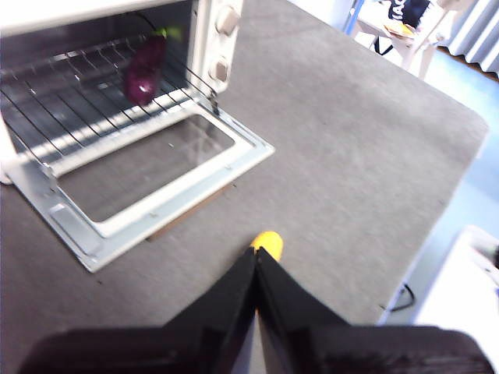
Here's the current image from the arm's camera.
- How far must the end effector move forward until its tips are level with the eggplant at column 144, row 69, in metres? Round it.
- 0.38 metres
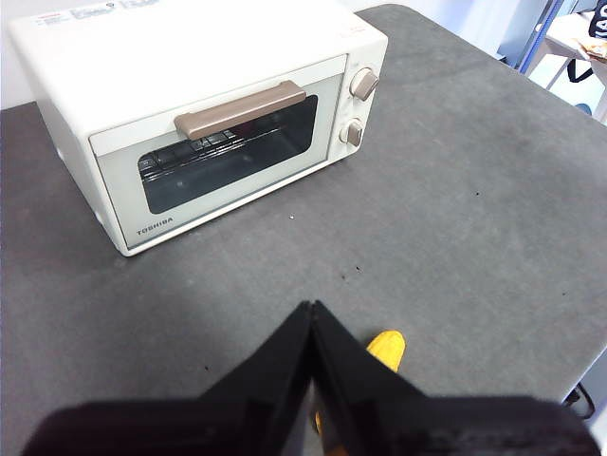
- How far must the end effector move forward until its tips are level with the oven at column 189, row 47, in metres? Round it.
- 0.38 metres
